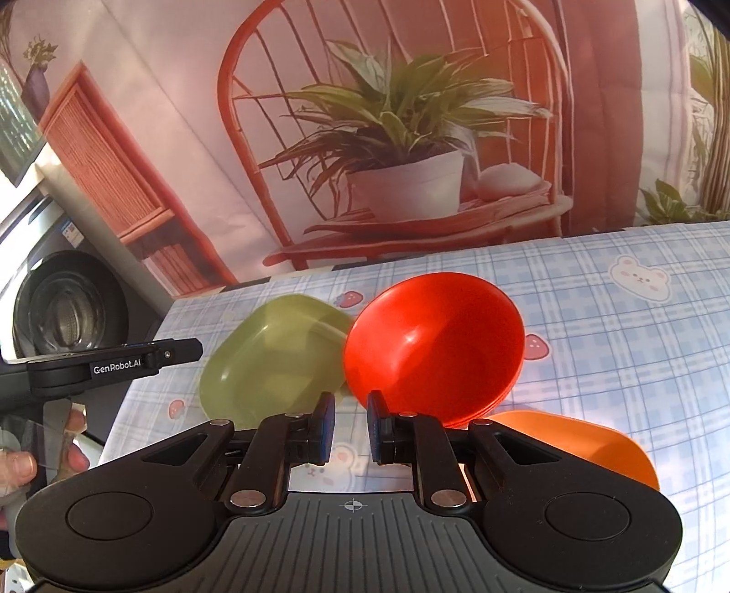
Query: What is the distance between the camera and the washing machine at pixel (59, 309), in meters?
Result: Roughly 0.912 m from the viewpoint.
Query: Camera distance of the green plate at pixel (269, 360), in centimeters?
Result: The camera is 32.3 cm from the green plate at pixel (269, 360).
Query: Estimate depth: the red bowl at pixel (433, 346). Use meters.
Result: It's about 0.257 m away.
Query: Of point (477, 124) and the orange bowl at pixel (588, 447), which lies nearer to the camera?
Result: Looks like the orange bowl at pixel (588, 447).
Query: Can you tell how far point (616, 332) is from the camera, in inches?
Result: Approximately 8.3 in.
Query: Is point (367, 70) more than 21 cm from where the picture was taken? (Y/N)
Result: Y
